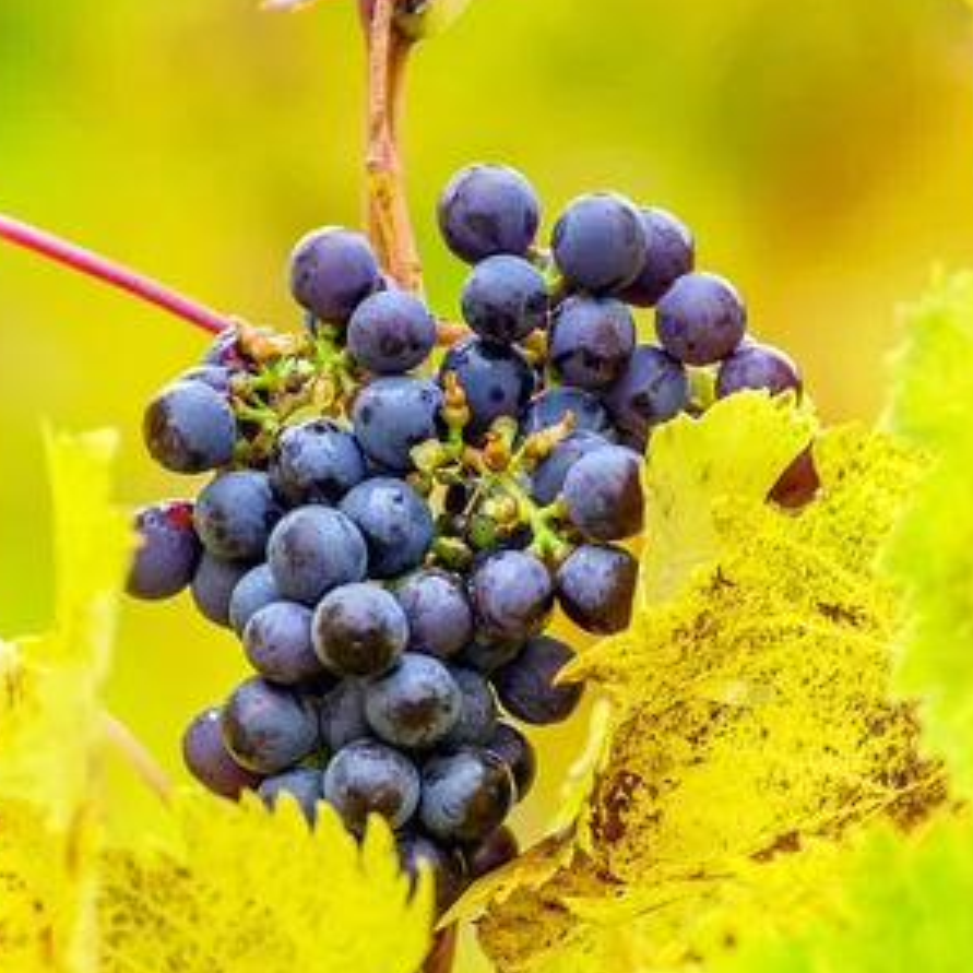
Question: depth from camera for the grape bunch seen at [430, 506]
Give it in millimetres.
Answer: 643 mm

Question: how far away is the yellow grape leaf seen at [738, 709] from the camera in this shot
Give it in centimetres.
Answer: 62.4 cm

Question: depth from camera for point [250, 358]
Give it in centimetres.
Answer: 64.4 cm

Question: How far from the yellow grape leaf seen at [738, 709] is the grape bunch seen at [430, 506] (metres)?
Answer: 0.064 m

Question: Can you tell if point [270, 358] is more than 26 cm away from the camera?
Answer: yes

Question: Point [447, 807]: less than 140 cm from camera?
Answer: yes

